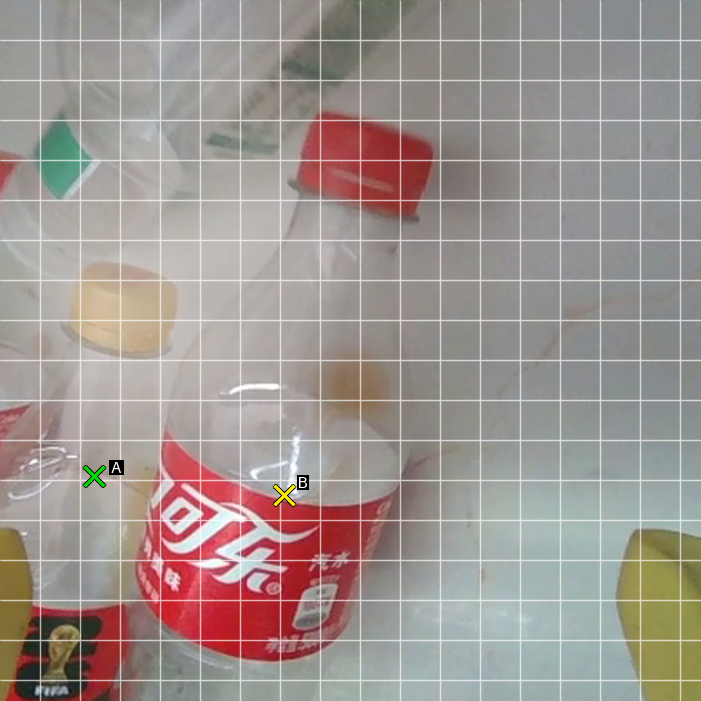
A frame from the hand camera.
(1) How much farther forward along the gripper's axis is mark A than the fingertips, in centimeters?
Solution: To be level with mark A, the gripper must still advance 9.4 cm.
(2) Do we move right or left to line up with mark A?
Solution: With respect to the fingers, mark A is located on the left.
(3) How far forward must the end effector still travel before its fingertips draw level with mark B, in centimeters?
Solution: The gripper's remaining advance to be level with mark B is 5.4 cm.
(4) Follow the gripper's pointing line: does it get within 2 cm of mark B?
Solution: no
